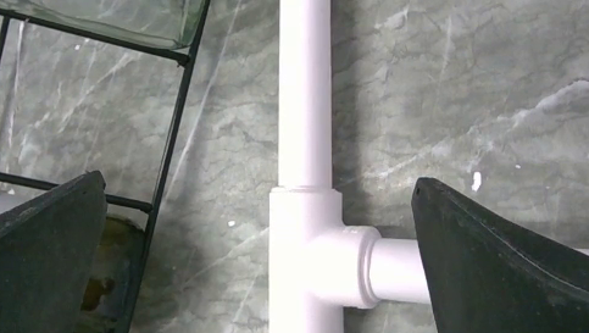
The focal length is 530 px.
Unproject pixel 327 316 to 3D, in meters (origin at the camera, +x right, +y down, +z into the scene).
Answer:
(0.014, 0.063, 0.232)

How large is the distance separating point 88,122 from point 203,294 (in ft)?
0.474

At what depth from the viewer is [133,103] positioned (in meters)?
0.332

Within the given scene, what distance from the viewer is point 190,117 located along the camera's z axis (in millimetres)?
309

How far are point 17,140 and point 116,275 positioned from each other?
0.184 metres

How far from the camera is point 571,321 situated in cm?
7.6

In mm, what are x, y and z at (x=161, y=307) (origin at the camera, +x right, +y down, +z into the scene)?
(-77, 81, 311)

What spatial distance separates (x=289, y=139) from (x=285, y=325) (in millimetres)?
81

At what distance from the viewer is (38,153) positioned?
14.77 inches

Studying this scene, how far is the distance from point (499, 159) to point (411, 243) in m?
0.052

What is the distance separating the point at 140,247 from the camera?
291 millimetres

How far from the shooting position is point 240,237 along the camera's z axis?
287mm

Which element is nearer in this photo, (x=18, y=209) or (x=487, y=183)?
(x=18, y=209)

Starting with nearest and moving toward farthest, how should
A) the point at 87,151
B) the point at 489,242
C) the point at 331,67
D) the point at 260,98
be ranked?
the point at 489,242, the point at 331,67, the point at 260,98, the point at 87,151

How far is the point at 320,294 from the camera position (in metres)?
0.229

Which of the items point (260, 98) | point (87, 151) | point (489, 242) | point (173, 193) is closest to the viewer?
point (489, 242)

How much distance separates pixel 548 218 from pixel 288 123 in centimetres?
11.5

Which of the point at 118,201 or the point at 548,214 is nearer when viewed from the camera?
the point at 548,214

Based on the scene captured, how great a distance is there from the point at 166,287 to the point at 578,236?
21.4cm

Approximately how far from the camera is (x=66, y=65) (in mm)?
368

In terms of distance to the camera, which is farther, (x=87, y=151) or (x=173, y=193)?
(x=87, y=151)

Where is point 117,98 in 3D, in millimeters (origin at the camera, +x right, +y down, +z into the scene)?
(-116, -45, 339)

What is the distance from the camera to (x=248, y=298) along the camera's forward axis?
0.284 m
